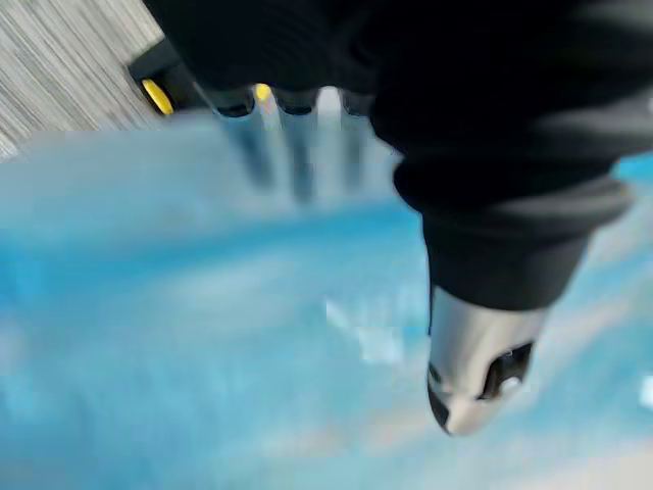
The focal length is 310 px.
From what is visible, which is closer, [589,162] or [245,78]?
[589,162]

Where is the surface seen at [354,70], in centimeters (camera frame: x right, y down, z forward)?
(0.4, -3.5, 5.9)

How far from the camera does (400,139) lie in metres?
0.056

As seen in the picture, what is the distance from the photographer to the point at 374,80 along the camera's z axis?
0.056 meters

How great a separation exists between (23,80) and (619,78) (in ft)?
3.677

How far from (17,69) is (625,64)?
1.133 meters

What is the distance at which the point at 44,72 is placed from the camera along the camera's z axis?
78.0 cm

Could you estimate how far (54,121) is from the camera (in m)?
0.771

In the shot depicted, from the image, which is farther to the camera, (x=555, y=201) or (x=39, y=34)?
(x=39, y=34)

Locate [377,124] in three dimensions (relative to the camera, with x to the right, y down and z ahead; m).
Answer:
(0.008, -0.025, 0.060)

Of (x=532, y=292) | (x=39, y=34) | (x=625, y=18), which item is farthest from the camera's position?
(x=39, y=34)

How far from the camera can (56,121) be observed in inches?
30.53

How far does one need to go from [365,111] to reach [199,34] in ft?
0.152

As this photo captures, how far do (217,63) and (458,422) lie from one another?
0.355 ft

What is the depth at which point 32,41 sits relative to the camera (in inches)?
30.18

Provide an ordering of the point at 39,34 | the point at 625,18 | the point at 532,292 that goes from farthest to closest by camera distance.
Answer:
the point at 39,34 > the point at 532,292 > the point at 625,18

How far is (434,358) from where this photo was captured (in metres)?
0.081

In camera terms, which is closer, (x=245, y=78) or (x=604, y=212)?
(x=604, y=212)

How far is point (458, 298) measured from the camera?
65mm

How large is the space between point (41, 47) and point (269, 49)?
3.796 ft

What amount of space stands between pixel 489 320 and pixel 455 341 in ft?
0.036

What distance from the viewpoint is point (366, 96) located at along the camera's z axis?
0.070m

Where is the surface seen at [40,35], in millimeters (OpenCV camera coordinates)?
(-777, -578, 792)
